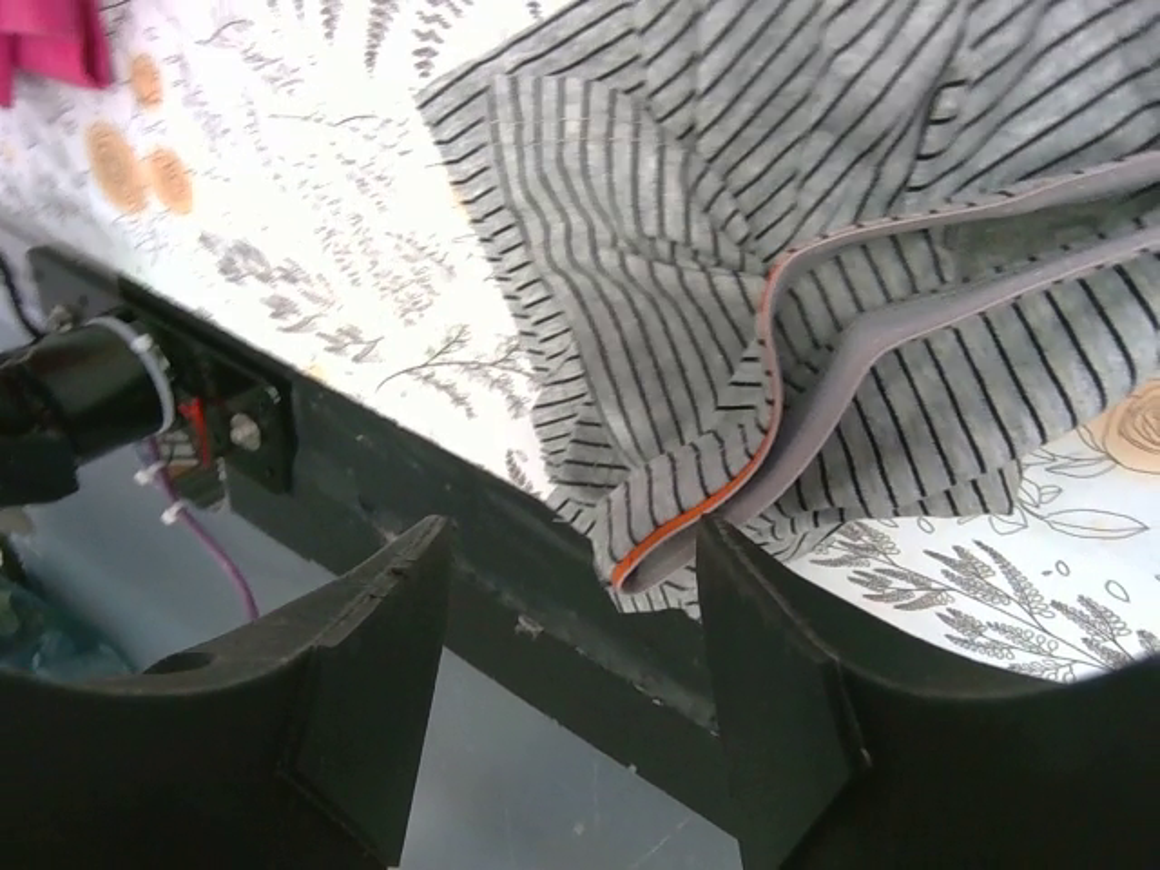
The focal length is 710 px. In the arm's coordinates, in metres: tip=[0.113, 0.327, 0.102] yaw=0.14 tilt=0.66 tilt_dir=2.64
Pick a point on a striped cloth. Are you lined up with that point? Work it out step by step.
Striped cloth: pixel (642, 149)
Going straight down, the gripper lands at: (644, 469)
Gap right in the picture ≈ -0.015 m
Gap up in the picture ≈ 0.070 m
Picture right, in the arm's axes = (cos(yaw), sin(yaw)) = (cos(0.14), sin(0.14)) = (0.990, 0.140)
Picture up, in the arm's axes = (-sin(yaw), cos(yaw)) = (-0.140, 0.990)
Move = gap right × picture right + gap up × picture up = -0.015 × (0.990, 0.140) + 0.070 × (-0.140, 0.990) = (-0.025, 0.067) m
Goal = tip + move = (0.113, 0.327) + (-0.025, 0.067) = (0.088, 0.394) m
Distance to move = √((-0.025)² + 0.067²) = 0.072 m
Lined up (within 0.02 m)? 0.072 ≥ 0.02, so no
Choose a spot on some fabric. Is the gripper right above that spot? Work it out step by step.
Fabric: pixel (55, 37)
Going straight down, the gripper lands at: (644, 469)
Gap right in the picture ≈ -0.276 m
Gap up in the picture ≈ 0.096 m
Picture right, in the arm's axes = (cos(yaw), sin(yaw)) = (cos(0.14), sin(0.14)) = (0.990, 0.140)
Picture up, in the arm's axes = (-sin(yaw), cos(yaw)) = (-0.140, 0.990)
Move = gap right × picture right + gap up × picture up = -0.276 × (0.990, 0.140) + 0.096 × (-0.140, 0.990) = (-0.287, 0.056) m
Goal = tip + move = (0.113, 0.327) + (-0.287, 0.056) = (-0.174, 0.383) m
Distance to move = √((-0.287)² + 0.056²) = 0.292 m
Lined up (within 0.02 m)? 0.292 ≥ 0.02, so no
